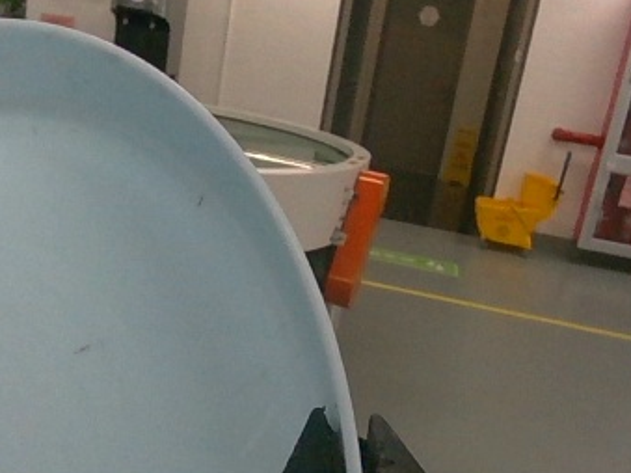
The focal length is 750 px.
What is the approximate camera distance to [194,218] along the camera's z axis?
4.70 inches

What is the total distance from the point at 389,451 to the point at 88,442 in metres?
0.058

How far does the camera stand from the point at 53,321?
12.6 centimetres

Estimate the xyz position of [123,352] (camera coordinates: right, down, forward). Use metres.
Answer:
(-0.031, 0.019, 0.119)

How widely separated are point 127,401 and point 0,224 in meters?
0.045

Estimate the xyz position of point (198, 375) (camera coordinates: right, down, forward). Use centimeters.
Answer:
(-1.8, 2.1, 11.2)

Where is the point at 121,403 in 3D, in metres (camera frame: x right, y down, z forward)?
(-0.032, 0.027, 0.119)

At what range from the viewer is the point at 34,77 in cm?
13.5

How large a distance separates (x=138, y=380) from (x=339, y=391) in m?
0.039

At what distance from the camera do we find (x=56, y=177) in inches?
5.29

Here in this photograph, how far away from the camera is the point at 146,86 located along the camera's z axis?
0.123m

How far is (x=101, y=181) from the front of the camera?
130mm

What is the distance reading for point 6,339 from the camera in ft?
0.423

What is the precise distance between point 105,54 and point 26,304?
0.046m

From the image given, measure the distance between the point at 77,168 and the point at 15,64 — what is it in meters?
0.024

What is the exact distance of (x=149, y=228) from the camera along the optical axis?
4.84 inches

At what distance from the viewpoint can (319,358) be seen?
0.100 m

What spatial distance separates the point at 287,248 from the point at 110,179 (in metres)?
0.040
